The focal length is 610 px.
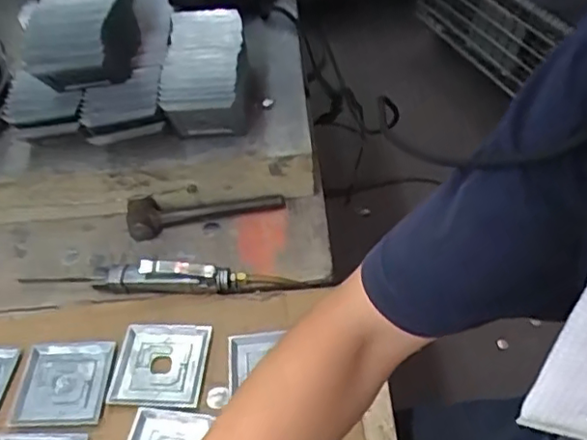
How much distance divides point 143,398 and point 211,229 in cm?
22.8

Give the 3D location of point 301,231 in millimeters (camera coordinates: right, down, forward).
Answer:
(10, 13, 715)

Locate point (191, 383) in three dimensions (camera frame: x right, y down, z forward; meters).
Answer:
(-0.100, 0.161, 0.599)

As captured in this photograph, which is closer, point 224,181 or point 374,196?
point 224,181

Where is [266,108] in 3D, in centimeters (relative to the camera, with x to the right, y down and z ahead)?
(-3.4, -14.2, 77.5)

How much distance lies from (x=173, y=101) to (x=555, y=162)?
18.46 inches

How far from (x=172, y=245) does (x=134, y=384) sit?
0.185m

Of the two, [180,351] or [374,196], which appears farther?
[374,196]

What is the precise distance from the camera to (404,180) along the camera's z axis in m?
1.772

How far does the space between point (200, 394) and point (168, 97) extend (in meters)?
0.318

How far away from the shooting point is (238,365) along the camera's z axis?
611 mm

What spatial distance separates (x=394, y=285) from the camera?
373 mm

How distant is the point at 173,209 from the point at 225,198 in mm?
65

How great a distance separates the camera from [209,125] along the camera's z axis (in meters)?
0.720

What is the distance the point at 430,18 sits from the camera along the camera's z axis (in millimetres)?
1804

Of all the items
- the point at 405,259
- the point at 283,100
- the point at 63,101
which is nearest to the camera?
the point at 405,259

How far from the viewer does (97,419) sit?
580mm

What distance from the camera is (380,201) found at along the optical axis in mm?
1736

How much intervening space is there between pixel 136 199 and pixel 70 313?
0.155 m

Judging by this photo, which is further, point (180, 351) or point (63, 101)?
point (63, 101)

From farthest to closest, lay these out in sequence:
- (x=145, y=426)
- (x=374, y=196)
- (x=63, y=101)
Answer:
1. (x=374, y=196)
2. (x=63, y=101)
3. (x=145, y=426)

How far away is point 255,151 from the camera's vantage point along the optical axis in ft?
2.345

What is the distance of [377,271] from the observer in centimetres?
38.8
